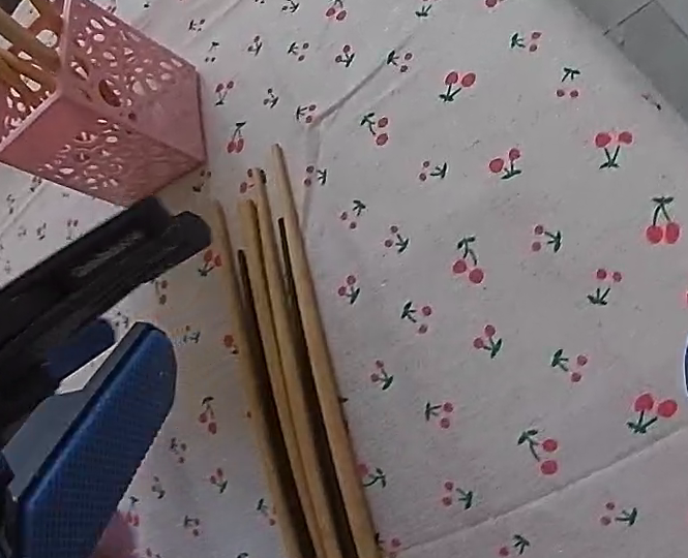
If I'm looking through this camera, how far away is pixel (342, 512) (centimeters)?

Close to 25.7 centimeters.

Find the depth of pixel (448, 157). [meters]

It's about 0.256 meters away.

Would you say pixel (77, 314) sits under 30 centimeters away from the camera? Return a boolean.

True

